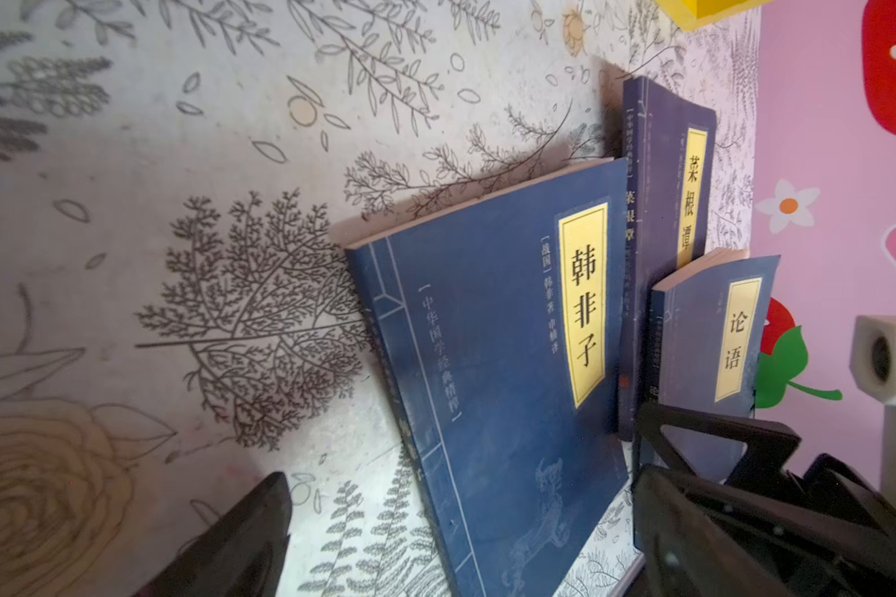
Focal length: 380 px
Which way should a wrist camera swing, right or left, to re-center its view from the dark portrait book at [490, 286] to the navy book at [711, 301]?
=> right
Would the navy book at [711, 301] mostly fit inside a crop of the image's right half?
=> yes
